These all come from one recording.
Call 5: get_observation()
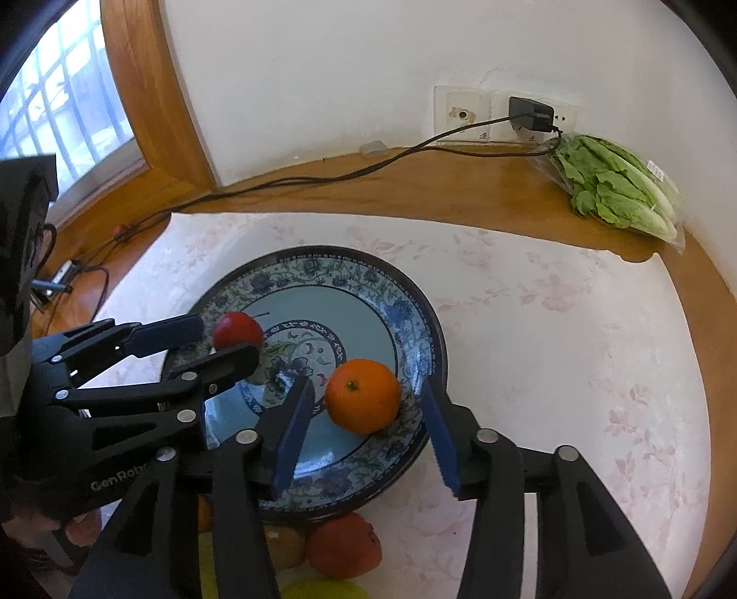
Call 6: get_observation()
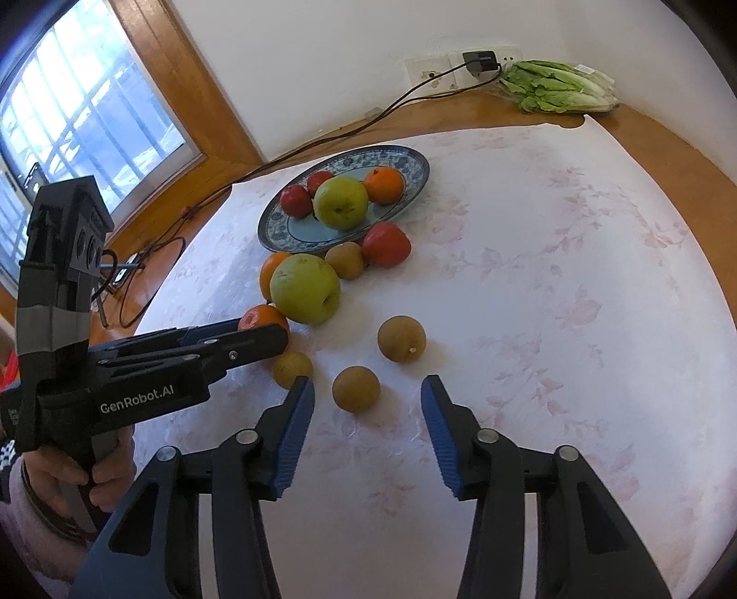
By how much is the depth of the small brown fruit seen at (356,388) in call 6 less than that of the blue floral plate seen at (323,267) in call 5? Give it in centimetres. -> 6.3
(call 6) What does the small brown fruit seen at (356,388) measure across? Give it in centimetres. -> 2.4
